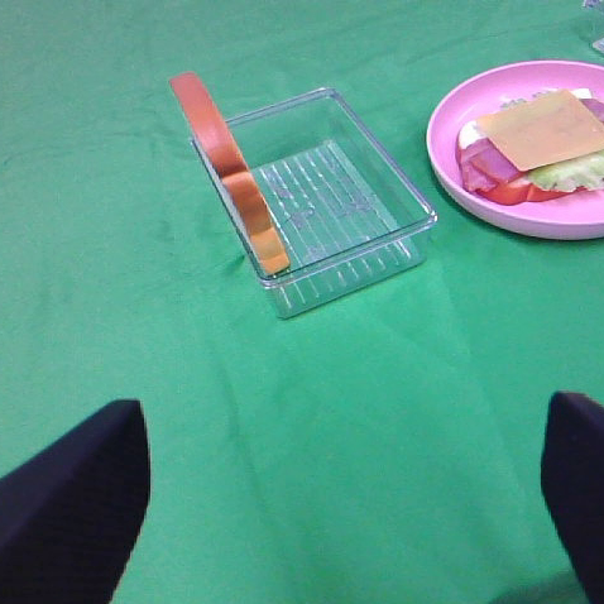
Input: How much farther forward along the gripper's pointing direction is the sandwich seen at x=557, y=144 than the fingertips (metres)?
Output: 0.391 metres
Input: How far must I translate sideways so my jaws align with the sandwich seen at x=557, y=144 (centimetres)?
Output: right: 17.3 centimetres
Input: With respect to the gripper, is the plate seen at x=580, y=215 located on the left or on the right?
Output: right
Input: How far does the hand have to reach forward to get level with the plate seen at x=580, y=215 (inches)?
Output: 14.3 inches
